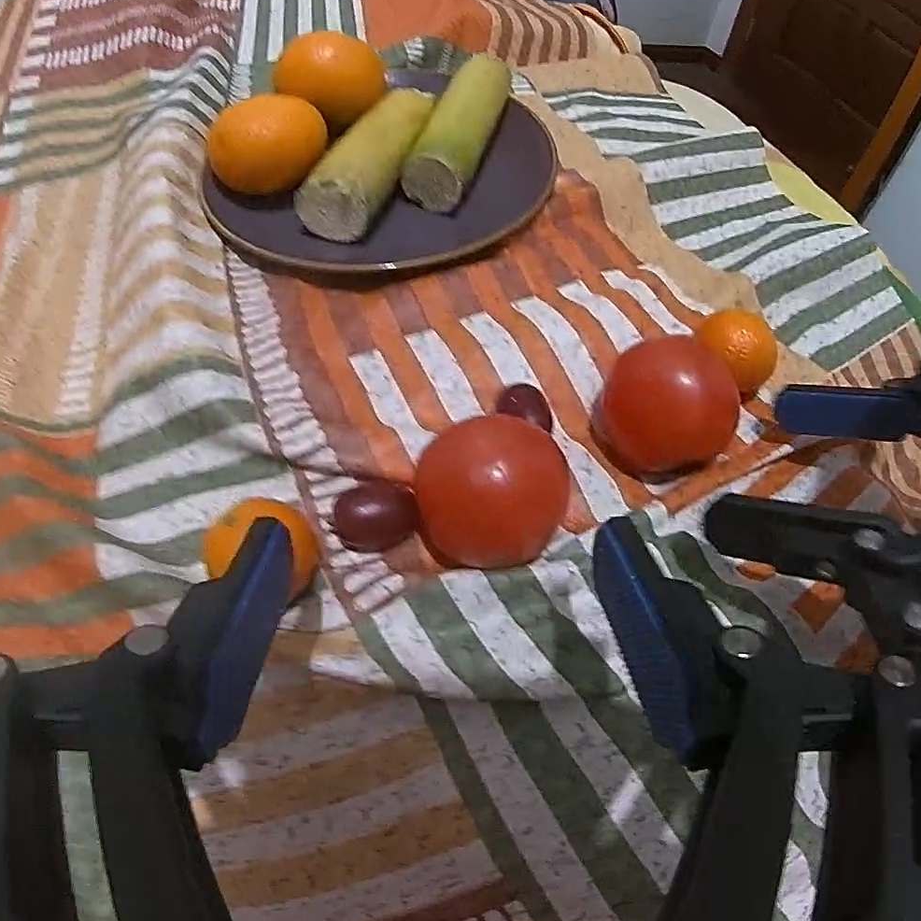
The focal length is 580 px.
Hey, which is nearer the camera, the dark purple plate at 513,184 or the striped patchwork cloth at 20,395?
I'd say the striped patchwork cloth.
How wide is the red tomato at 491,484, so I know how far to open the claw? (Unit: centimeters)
Close to 4.5cm.
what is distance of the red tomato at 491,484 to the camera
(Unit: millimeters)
I'd estimate 155mm.
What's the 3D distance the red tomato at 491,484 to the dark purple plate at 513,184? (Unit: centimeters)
That's roughly 18.8cm.
